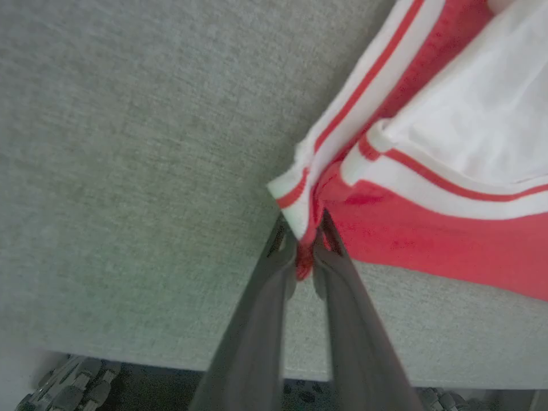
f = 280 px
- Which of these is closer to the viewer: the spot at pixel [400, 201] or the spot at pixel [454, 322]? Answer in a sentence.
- Between the spot at pixel [454, 322] and the spot at pixel [400, 201], the nearer to the camera turns out to be the spot at pixel [400, 201].
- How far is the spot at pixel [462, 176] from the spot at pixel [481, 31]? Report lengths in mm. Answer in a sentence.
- The estimated distance from the spot at pixel [481, 31] to the spot at pixel [462, 176] is 54 millimeters.
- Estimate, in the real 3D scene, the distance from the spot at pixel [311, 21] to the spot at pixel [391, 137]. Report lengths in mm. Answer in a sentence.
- The Euclidean distance from the spot at pixel [311, 21] to the spot at pixel [391, 137] measures 48 millimeters.
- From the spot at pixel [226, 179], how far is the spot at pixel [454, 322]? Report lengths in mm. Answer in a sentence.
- Measured point to point, the spot at pixel [226, 179] and the spot at pixel [454, 322] are 142 millimeters apart.
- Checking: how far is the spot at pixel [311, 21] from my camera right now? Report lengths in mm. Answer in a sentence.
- The range from the camera to the spot at pixel [311, 21] is 90 millimeters.
